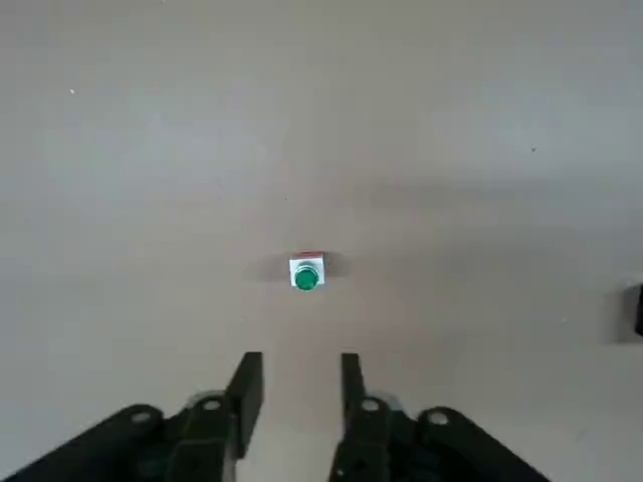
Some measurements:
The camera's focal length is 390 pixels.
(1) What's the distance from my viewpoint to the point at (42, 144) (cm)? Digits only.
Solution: 44.0
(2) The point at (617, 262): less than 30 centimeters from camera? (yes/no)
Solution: No
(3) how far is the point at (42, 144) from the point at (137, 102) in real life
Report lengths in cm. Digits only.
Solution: 12.0
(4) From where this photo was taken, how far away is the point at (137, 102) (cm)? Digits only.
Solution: 43.4
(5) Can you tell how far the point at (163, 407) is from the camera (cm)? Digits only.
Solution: 50.7
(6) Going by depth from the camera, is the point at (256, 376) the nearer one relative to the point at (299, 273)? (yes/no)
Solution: Yes
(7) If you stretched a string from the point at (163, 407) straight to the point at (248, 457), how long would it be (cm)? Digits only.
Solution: 13.3
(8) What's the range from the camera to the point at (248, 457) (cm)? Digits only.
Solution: 52.4
